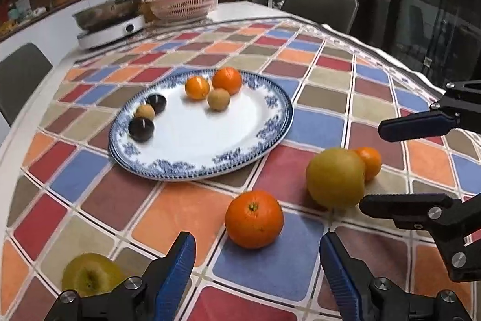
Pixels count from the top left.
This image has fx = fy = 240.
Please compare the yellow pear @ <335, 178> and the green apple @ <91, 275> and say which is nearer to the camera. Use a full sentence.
Comparing the yellow pear @ <335, 178> and the green apple @ <91, 275>, the smaller distance from the camera belongs to the green apple.

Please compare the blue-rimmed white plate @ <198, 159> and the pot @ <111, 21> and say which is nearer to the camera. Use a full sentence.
Comparing the blue-rimmed white plate @ <198, 159> and the pot @ <111, 21>, the smaller distance from the camera belongs to the blue-rimmed white plate.

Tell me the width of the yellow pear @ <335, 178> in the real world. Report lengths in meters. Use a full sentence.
Width-wise, the yellow pear @ <335, 178> comes in at 0.044 m.

